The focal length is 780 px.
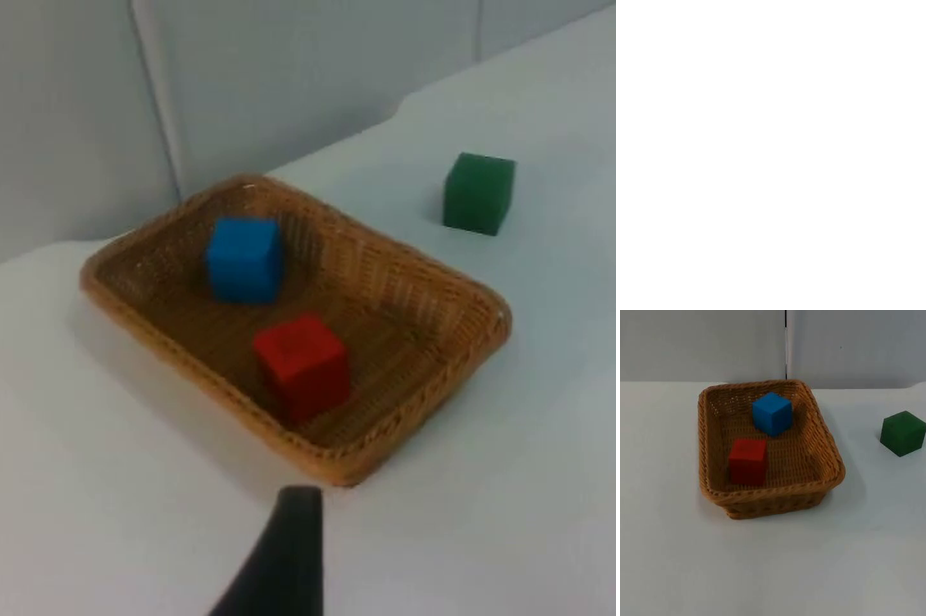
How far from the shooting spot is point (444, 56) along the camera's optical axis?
2.954 feet

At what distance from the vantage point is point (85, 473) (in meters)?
0.542

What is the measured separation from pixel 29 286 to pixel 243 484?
11.66 inches

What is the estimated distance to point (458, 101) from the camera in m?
0.880

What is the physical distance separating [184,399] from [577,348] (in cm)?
29.9

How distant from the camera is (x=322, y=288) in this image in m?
0.650

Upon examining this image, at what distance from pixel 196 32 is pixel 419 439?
412mm

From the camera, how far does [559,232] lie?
0.701m

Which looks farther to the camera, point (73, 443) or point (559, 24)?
point (559, 24)

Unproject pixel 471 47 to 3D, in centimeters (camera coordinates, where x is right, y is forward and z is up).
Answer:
(18.8, 91.9, 29.9)

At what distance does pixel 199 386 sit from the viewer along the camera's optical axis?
0.515 metres

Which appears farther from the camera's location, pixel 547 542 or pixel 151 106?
pixel 151 106

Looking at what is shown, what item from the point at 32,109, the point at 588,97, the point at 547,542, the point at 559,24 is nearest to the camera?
the point at 547,542

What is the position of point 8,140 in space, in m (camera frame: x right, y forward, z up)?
(-0.250, 0.663, 0.140)

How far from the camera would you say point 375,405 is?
0.555 metres

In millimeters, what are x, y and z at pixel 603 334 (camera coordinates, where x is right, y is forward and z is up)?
(227, 607, -20)

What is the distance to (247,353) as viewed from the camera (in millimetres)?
602

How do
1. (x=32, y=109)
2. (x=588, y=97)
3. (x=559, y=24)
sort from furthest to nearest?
(x=559, y=24) > (x=588, y=97) > (x=32, y=109)

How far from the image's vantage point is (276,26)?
2.461 feet

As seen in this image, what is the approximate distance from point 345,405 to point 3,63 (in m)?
0.380

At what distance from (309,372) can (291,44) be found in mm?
391

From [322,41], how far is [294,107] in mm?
69

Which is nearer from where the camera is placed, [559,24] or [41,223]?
[41,223]
